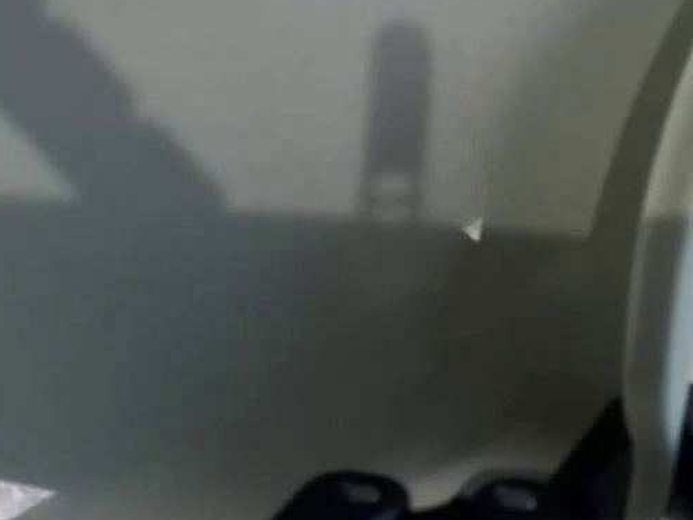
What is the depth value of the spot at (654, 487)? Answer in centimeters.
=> Approx. 14.1 centimetres
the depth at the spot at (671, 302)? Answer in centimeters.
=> Approx. 13.8 centimetres
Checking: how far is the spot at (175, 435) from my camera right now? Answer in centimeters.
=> Approx. 14.2 centimetres
